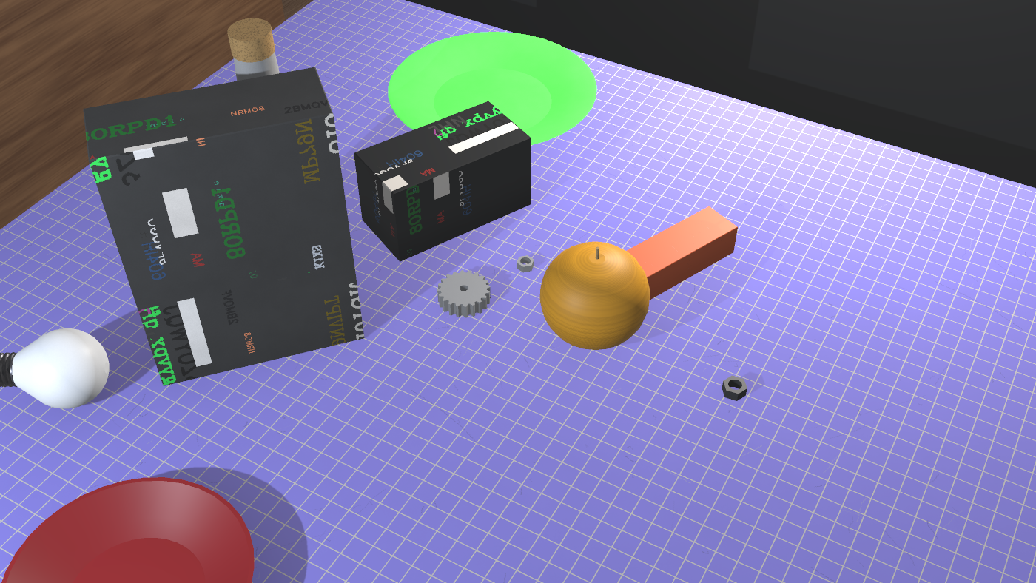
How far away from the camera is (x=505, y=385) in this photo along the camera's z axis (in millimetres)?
854

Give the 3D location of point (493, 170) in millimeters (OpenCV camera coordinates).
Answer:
(-20, -102, 953)

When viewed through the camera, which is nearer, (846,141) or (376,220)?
(376,220)

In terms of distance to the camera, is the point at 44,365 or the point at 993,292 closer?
the point at 44,365

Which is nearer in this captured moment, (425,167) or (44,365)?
(44,365)

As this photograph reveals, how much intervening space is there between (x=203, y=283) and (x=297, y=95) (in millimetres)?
152

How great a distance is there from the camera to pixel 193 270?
0.79 meters

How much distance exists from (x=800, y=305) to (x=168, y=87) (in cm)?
74.7

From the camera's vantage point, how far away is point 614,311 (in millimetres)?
830

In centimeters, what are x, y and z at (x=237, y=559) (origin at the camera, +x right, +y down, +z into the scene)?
(-17.9, 17.1, 72.4)

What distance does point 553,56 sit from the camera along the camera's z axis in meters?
1.15

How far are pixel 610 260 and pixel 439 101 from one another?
353mm

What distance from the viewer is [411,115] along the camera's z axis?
1079 mm

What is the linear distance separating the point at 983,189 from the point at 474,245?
0.46m

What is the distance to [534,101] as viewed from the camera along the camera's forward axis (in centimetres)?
111.6

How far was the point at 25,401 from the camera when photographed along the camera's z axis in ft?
2.77

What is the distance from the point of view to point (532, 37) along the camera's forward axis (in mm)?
1172
